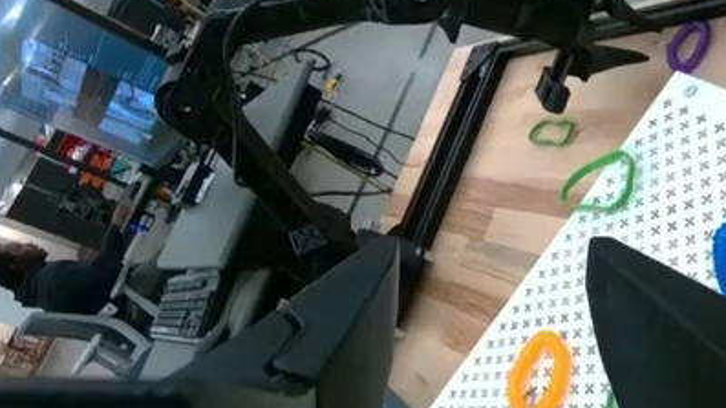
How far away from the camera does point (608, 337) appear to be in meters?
0.09

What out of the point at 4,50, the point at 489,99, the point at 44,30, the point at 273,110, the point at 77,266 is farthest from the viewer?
the point at 77,266

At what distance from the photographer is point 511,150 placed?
757 mm

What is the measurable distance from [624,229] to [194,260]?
1115mm

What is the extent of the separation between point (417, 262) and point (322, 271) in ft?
0.42

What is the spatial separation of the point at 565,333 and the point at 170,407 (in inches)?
14.66

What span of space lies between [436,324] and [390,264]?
667 millimetres

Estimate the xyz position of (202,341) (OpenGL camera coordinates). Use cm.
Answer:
(-30.8, -26.5, -124.1)

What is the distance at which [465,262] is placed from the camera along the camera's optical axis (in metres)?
0.74

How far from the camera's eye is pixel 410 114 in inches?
127.99

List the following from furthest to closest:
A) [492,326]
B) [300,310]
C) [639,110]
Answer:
[639,110]
[492,326]
[300,310]

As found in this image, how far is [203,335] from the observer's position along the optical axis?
1.27m

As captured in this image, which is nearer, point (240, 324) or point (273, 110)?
point (240, 324)

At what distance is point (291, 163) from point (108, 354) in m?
3.09

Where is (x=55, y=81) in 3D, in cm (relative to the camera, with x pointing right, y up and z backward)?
(-58.8, 24.0, -122.4)

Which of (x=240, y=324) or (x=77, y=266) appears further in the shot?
(x=77, y=266)

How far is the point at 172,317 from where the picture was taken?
1.52m

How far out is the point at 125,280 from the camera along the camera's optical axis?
402.0 cm

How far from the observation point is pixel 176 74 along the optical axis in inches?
23.61

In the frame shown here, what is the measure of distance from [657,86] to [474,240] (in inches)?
11.30

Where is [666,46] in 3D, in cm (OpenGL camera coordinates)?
(31.9, 16.5, -58.5)

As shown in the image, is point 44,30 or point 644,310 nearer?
point 644,310

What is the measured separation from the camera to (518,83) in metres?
0.81
